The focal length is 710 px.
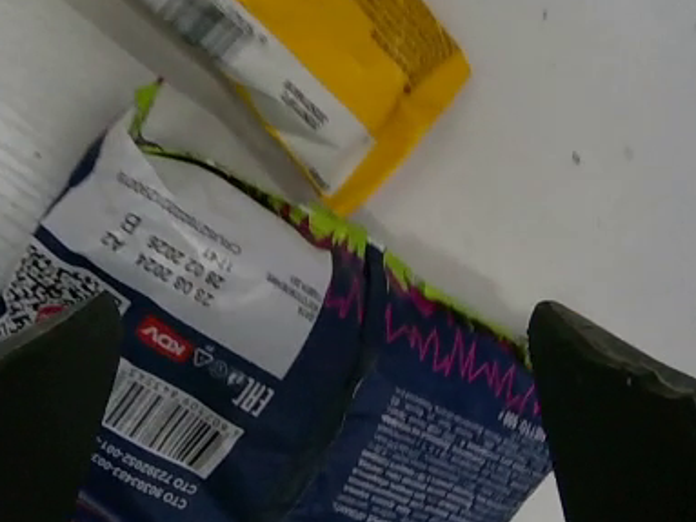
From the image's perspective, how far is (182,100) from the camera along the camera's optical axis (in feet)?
0.684

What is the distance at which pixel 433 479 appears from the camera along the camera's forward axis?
0.214 m

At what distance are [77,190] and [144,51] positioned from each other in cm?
5.0

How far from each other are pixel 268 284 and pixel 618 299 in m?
0.159

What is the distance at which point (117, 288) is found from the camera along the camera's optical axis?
17.3cm

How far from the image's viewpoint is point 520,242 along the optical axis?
0.844 feet

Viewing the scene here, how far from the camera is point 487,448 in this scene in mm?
221

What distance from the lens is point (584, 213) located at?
261 millimetres

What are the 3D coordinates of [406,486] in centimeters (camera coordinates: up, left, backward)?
(-6.6, -1.7, -21.1)

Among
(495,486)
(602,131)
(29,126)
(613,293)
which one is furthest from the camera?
(613,293)

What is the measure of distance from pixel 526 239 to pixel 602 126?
0.048m

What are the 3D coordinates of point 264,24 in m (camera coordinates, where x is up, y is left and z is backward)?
(0.060, 0.021, -0.178)

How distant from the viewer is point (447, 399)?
212 mm

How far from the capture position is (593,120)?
24.8cm

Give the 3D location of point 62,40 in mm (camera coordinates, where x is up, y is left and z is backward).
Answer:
(61, 79, -194)

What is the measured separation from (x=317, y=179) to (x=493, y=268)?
0.273 ft

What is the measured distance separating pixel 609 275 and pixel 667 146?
53 millimetres

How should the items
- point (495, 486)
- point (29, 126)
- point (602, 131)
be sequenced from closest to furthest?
1. point (29, 126)
2. point (495, 486)
3. point (602, 131)

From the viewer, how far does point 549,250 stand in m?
0.262

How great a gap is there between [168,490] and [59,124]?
106 mm

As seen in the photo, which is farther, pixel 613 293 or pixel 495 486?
pixel 613 293

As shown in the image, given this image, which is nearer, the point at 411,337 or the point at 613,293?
the point at 411,337

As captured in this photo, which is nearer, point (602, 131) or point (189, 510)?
point (189, 510)
